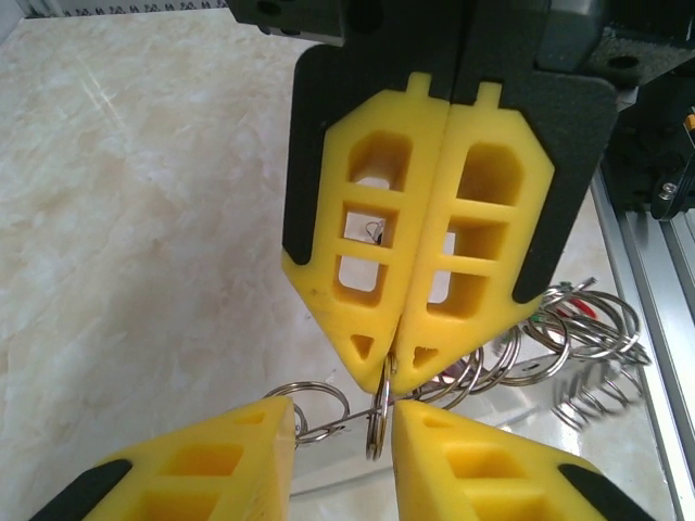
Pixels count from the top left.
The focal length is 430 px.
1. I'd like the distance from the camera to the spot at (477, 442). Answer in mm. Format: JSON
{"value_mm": 71}
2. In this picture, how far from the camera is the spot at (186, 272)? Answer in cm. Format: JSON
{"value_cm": 34.6}
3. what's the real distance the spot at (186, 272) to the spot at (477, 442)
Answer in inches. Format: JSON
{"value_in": 12.3}
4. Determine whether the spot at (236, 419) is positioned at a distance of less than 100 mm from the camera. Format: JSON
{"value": true}
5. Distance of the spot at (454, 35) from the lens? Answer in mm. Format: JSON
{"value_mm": 67}
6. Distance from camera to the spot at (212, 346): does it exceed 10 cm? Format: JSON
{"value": true}
